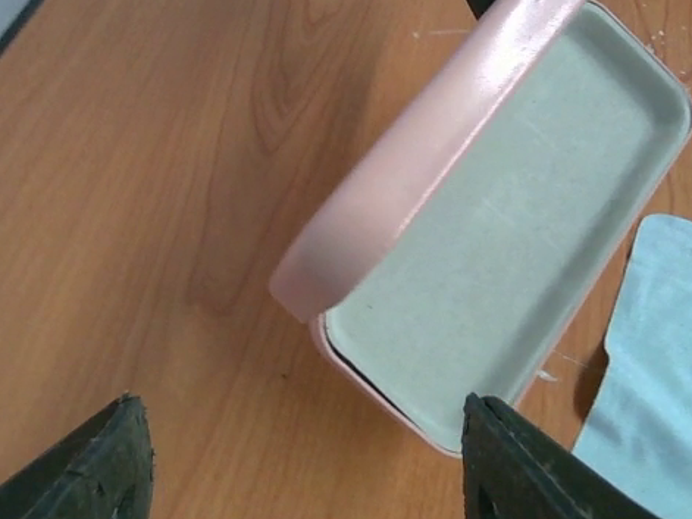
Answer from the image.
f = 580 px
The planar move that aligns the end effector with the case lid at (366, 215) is 1.1 centimetres right and 2.8 centimetres up.
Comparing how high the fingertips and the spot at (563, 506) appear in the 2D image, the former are higher.
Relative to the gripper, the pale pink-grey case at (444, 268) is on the right.
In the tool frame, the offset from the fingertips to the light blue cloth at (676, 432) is 13.4 centimetres right, 8.2 centimetres down and 8.4 centimetres forward.
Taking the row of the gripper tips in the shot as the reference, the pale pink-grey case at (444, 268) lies above it.
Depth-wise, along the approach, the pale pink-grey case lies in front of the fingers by 8.9 centimetres.
